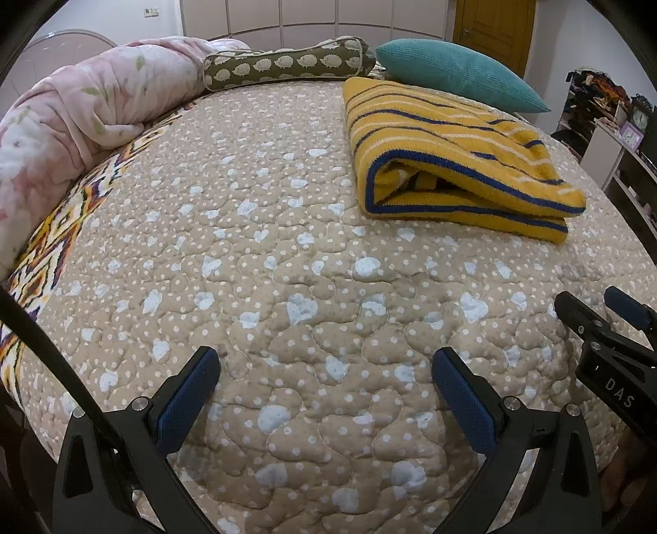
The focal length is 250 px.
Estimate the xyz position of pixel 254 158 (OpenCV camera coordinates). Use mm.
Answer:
(-74, -119, 228)

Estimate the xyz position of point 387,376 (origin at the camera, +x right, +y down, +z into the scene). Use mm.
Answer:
(27, 46, 107)

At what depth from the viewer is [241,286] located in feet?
0.456

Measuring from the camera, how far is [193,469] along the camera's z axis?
0.076m

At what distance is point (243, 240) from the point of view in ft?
0.531

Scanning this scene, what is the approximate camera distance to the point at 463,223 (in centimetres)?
16.6

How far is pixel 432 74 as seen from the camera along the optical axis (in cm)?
36.7

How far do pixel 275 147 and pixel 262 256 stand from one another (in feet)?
0.503

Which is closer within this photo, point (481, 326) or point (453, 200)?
point (481, 326)

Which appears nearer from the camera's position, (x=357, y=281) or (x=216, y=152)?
(x=357, y=281)

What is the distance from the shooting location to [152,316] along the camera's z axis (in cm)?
12.4

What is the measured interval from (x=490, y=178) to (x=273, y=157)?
0.637 ft

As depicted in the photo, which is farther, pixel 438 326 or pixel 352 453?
pixel 438 326

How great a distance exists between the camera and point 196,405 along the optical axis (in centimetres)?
8.0

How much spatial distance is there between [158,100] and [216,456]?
642 mm

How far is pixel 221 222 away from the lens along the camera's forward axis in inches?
6.79

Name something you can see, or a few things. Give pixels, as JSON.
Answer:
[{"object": "pink blanket", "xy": [82, 111]}]

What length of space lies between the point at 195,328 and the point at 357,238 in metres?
0.111
